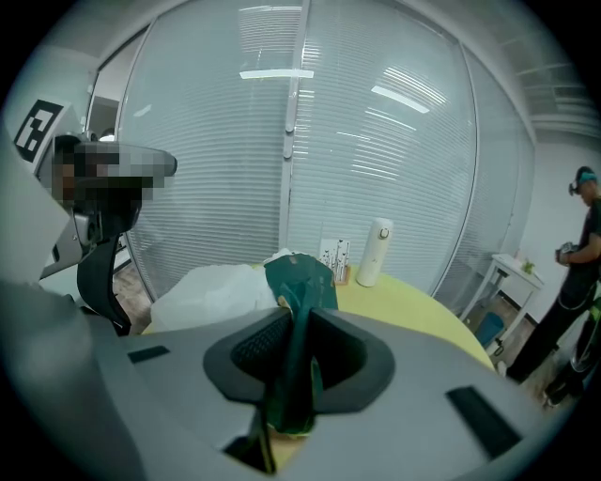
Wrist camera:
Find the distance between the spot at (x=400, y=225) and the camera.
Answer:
22.1 in
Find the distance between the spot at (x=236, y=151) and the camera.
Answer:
18.2 in
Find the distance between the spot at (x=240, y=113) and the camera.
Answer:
15.9 in
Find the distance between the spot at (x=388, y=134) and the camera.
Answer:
16.5 in
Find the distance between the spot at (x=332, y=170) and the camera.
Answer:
19.3 in
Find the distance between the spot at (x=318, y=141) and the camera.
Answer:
17.7 in
